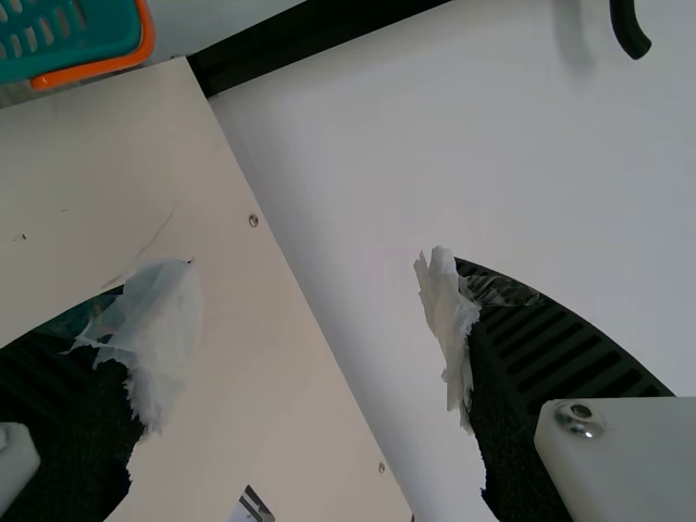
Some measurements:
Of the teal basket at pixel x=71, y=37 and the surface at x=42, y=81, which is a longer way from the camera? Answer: teal basket at pixel x=71, y=37
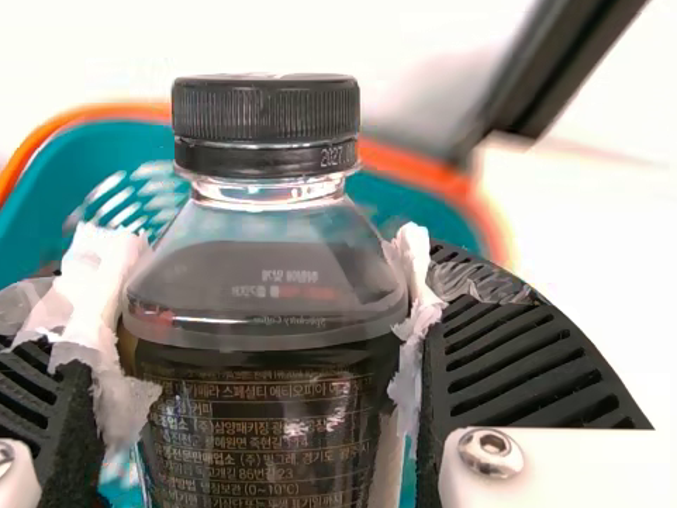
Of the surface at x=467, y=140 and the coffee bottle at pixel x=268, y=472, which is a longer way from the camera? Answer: surface at x=467, y=140
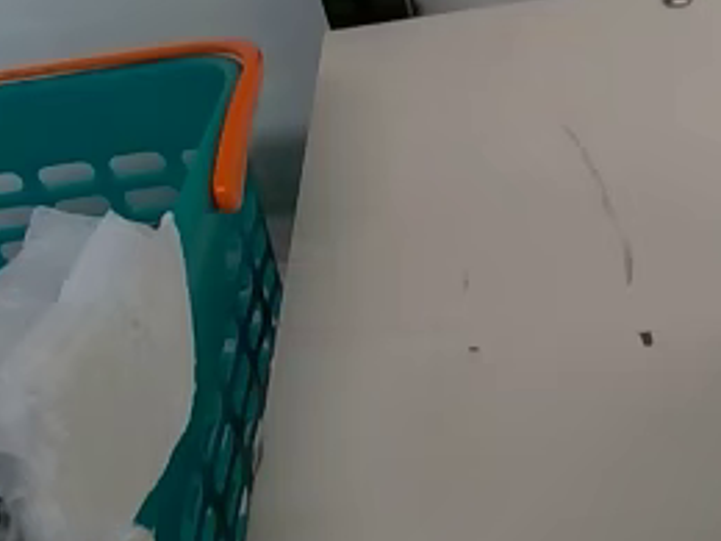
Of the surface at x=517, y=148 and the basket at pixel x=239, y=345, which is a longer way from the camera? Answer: surface at x=517, y=148
